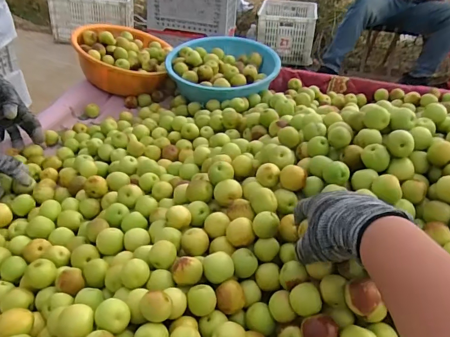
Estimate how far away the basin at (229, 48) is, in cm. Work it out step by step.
Opposite edges: (170, 77), (280, 57)
True span ≈ 27.6 cm
Span in pixels = √((280 − 170)² + (77 − 57)²) = 112 px
Focal length ≈ 390 px
Depth = focal length × true span ÷ span in pixels = 390 × 27.6 ÷ 112 = 96.1 cm
